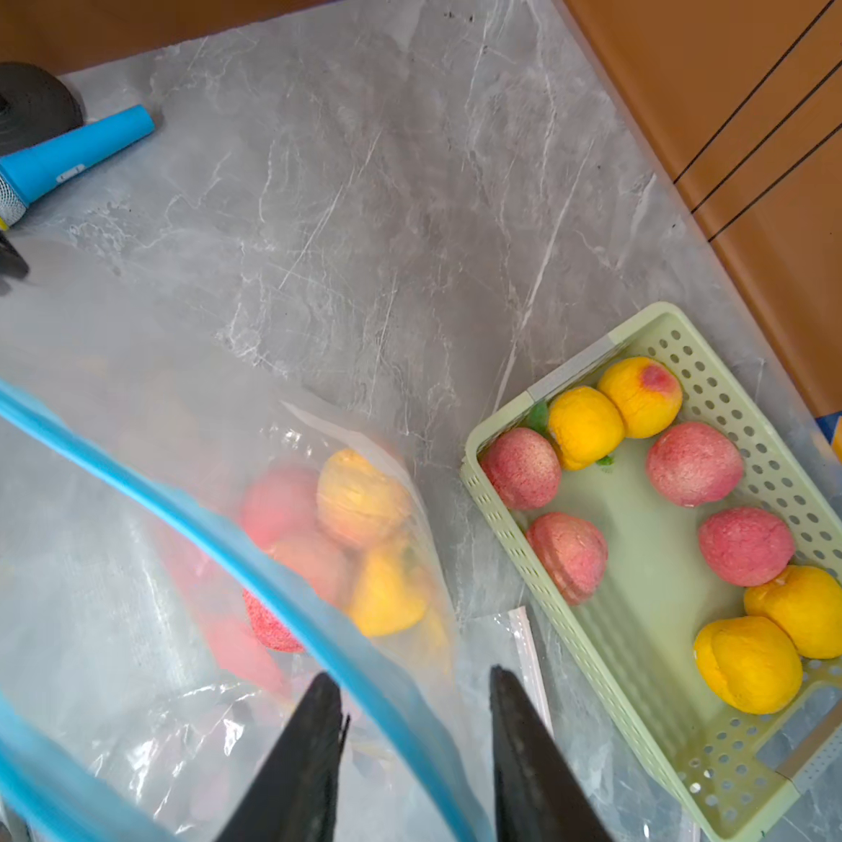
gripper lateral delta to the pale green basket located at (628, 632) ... 173 millimetres right.
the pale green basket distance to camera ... 398 millimetres.
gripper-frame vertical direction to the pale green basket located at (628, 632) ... Down.
